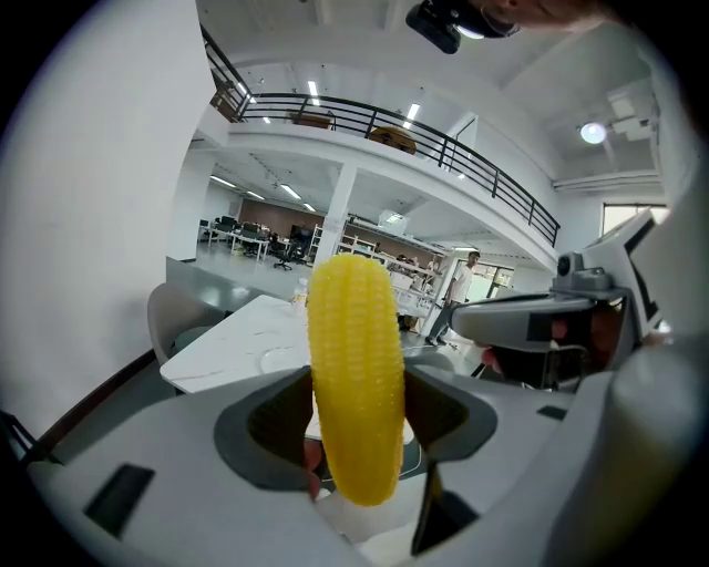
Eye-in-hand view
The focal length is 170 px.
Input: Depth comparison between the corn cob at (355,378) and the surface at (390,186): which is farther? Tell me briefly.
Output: I'd go with the surface at (390,186).
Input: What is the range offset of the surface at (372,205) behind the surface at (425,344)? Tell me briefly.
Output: Looks like 180 centimeters.
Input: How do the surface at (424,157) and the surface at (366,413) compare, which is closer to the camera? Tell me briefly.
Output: The surface at (366,413) is in front.
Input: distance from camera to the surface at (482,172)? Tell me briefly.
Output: It's 227 centimeters away.
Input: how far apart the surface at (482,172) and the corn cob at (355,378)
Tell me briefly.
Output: My estimate is 382 centimeters.
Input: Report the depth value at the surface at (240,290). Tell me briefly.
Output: Approximately 274 centimeters.
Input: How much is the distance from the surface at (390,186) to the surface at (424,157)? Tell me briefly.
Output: roughly 85 centimeters
